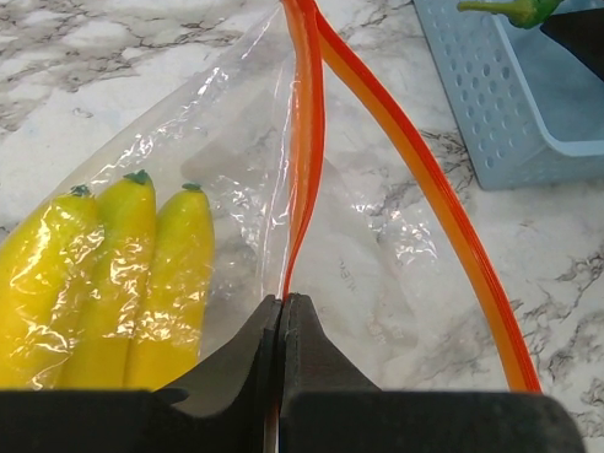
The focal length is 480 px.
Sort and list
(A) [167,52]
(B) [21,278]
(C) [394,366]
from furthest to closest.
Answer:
(A) [167,52] > (C) [394,366] > (B) [21,278]

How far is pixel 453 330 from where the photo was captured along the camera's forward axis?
1.089 feet

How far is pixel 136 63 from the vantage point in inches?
13.67

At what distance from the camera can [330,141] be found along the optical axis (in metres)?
0.363

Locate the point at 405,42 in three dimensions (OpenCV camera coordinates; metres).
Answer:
(0.090, -0.160, 0.423)

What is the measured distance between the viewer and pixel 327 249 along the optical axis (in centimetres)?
33.0

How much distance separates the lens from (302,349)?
0.097m

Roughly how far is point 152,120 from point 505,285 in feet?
0.918

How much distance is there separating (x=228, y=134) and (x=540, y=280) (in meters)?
0.260

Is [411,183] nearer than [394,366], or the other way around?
[394,366]

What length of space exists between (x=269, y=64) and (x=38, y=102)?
0.532 feet

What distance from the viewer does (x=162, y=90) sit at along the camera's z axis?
1.128 feet

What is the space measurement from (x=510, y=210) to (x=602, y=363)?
134mm

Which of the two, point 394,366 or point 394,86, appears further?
point 394,86

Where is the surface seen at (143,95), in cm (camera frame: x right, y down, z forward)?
(-11.1, -9.1, 33.9)

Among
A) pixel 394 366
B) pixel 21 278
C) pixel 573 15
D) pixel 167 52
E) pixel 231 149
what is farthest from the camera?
pixel 573 15

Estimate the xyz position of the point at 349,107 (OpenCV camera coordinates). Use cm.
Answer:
(3.7, -9.3, 38.0)

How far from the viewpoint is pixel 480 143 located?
0.374m

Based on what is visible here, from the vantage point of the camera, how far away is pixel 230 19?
383mm

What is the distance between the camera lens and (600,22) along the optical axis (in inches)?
14.72

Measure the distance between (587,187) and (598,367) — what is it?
0.157 meters

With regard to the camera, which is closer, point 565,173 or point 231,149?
point 231,149

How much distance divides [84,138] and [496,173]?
0.293 m
